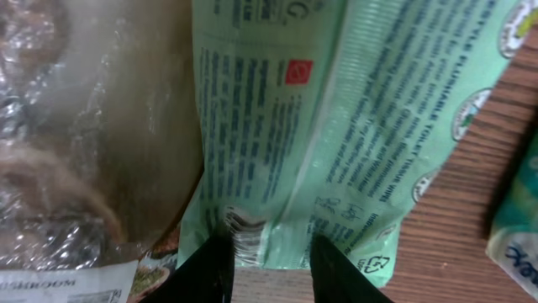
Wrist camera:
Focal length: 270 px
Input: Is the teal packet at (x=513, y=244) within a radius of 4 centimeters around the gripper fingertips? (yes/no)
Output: No
